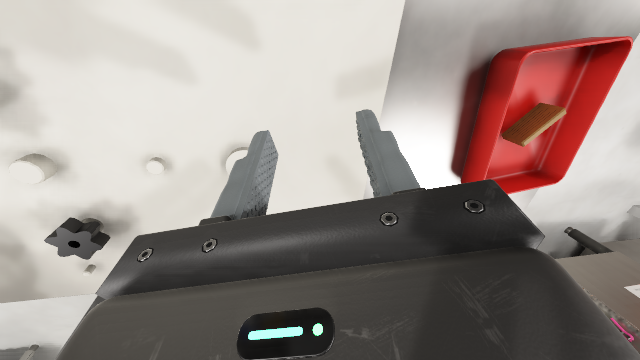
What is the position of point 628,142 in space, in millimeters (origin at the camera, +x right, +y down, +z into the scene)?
(2131, -259, 1601)

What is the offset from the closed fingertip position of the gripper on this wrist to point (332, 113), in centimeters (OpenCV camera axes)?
(1.5, -3.2, 6.5)

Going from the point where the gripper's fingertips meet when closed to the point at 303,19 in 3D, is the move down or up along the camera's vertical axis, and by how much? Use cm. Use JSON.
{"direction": "up", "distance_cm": 9.1}

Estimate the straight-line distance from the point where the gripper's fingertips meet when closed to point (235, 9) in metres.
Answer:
0.11

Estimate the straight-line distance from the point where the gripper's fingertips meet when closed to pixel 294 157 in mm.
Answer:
83

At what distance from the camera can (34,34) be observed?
0.493ft

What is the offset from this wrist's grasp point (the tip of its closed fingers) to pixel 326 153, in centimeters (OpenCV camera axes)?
(1.0, 0.3, 8.4)

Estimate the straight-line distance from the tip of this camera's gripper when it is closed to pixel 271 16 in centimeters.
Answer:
9.8

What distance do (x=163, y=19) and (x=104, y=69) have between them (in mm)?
57

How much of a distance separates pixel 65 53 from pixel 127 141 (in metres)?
0.07

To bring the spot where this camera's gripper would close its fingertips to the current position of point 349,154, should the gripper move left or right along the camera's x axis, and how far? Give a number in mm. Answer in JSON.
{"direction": "right", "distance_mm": 34}

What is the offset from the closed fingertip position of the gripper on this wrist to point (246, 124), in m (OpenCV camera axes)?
(-0.061, -0.020, 0.055)

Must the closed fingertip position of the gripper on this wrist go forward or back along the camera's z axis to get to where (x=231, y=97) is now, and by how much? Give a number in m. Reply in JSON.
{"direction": "forward", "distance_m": 0.042}

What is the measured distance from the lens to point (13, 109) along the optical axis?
0.17 m

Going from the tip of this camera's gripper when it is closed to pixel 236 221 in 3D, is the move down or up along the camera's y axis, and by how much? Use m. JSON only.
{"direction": "down", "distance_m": 0.042}

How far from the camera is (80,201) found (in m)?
0.21

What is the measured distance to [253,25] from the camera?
0.17m

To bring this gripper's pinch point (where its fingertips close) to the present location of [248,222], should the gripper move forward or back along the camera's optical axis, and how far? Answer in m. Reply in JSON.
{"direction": "back", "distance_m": 0.080}

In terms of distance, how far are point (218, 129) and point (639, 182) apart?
313.7 centimetres

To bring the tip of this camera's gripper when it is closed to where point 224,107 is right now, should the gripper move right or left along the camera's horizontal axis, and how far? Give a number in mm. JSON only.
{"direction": "left", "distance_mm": 77}
